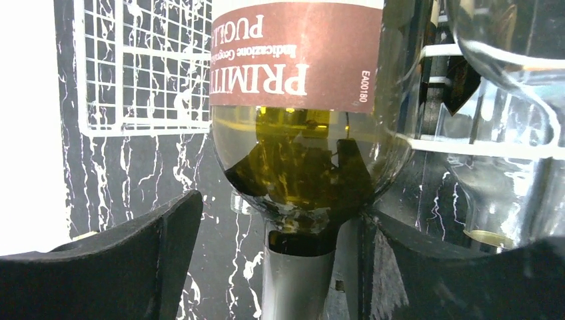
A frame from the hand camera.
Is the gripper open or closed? The gripper is open, with its two dark fingers apart.
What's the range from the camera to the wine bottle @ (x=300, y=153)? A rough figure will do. About 84 mm.
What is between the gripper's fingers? The grey neck of a wine bottle is between the fingers, though it isn't clear whether they are gripping it.
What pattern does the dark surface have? It has a marble-like pattern of thin white veins.
